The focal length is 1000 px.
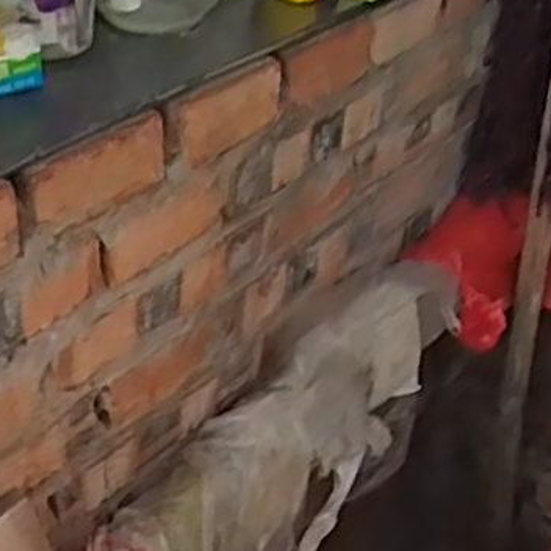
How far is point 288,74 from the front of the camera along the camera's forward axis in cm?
77.6

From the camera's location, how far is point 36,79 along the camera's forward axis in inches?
25.67

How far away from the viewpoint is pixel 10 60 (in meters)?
0.634

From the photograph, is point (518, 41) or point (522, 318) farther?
point (522, 318)

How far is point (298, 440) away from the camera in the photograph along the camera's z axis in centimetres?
82.8

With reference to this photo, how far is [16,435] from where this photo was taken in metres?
0.671

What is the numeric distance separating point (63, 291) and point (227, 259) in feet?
0.617

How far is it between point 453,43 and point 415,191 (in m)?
0.162

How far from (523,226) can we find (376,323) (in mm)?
289

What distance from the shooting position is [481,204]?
1134 millimetres

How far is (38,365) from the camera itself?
664 millimetres

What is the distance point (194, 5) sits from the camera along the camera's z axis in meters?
0.754

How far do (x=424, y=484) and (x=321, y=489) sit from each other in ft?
2.001

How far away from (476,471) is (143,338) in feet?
2.730

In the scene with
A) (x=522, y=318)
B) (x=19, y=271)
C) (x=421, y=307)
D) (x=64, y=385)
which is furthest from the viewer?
(x=522, y=318)

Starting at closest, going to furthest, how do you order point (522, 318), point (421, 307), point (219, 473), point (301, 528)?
1. point (219, 473)
2. point (301, 528)
3. point (421, 307)
4. point (522, 318)

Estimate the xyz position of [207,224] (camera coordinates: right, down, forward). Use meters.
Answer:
(-0.052, -0.039, 0.763)

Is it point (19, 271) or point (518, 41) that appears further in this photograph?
point (518, 41)

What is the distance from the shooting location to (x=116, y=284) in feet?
2.285

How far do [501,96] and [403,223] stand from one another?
0.174 metres

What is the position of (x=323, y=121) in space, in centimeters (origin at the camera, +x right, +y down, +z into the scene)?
(4.0, -12.9, 83.7)

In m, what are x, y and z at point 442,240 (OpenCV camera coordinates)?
(0.188, -0.040, 1.136)

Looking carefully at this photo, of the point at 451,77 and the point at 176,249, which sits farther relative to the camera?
the point at 451,77
